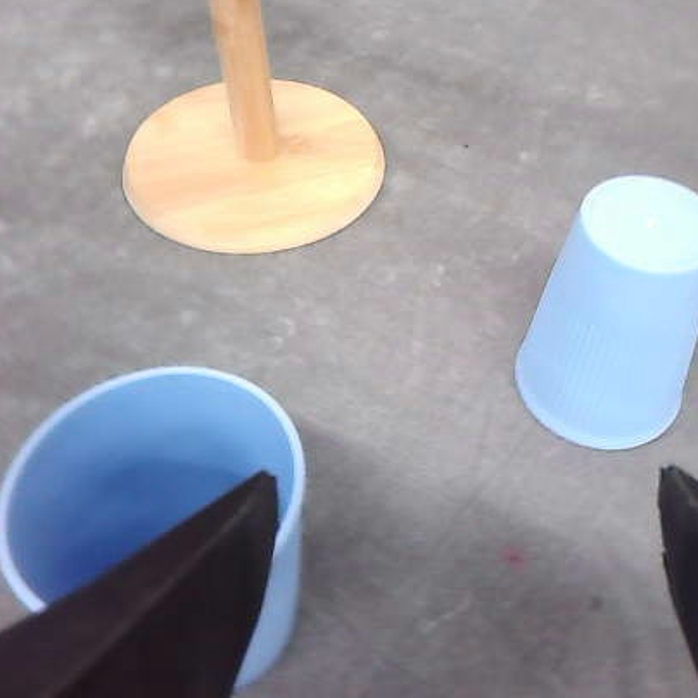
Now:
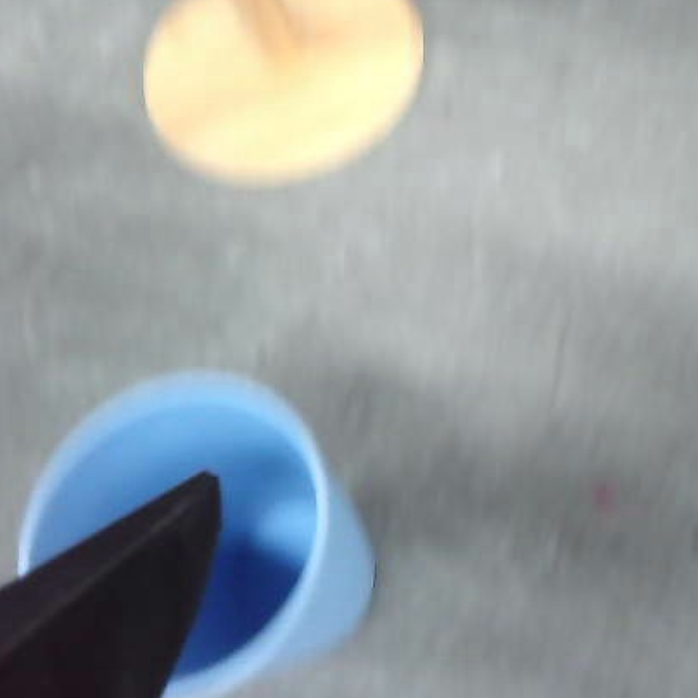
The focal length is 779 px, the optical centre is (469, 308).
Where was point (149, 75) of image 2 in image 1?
[131, 155]
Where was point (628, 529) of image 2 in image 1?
[535, 588]
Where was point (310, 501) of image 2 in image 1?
hidden
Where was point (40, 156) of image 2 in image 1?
[8, 209]
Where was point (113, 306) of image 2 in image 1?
[60, 348]
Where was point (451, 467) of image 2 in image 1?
[377, 521]
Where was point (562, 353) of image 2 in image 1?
[486, 431]
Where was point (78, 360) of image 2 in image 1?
[16, 392]
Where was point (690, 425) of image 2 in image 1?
[594, 502]
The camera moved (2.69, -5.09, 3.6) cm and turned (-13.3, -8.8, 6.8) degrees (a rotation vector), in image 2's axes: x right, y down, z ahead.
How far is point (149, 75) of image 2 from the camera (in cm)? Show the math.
In image 1: (131, 155)
Lens distortion: small
Without the rotation = (131, 155) rotated by (13.3, 8.8, -6.8) degrees = (221, 6)
Disparity in x = 221 - 149 = 72 px
Pixels from centre = 221 - 469 = -248 px
Depth = (focal length * move right - pixels from centre * move ahead) / disparity = (779 * 2.69 - (-248) * 3.6) / 72 = (2095.51 - (-892.8)) / 72 = 2988.31 / 72 = 41.5 cm
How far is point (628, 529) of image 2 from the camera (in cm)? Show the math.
In image 1: (535, 588)
Lens distortion: small
Without the rotation = (535, 588) rotated by (13.3, 8.8, -6.8) degrees = (673, 385)
Disparity in y = 385 - 529 = -144 px
Pixels from centre = 385 - 308 = 77 px
Depth = (focal length * move down - pixels from centre * move ahead) / disparity = (779 * (-5.09) - 77 * 3.6) / (-144) = (-3965.11 - 277.2) / (-144) = -4242.31 / (-144) = 29.5 cm
